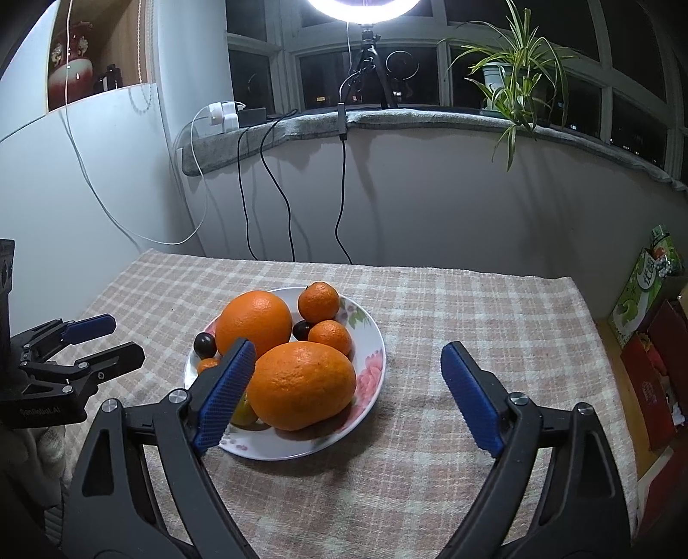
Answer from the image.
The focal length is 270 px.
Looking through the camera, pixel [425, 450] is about 15.6 centimetres away.
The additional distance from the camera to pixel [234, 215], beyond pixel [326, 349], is 41.9 centimetres.
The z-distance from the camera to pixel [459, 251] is 49.9 centimetres.
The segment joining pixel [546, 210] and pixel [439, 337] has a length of 37.7 centimetres.
